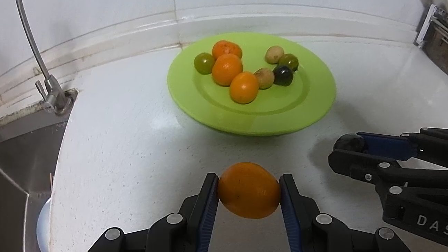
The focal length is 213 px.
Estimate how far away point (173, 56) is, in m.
0.318
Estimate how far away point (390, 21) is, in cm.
44.3
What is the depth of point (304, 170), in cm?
19.8
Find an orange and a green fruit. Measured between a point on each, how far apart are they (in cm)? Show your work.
Orange: at (249, 190), depth ≈ 10.4 cm
Green fruit: at (204, 62), depth ≈ 26.3 cm
Gap across the image ≈ 12.8 cm
Depth gap = 26.3 - 10.4 = 15.9 cm
Total distance = √(gap across the image² + depth gap²) = √(12.8² + 15.9²) = 20.4 cm
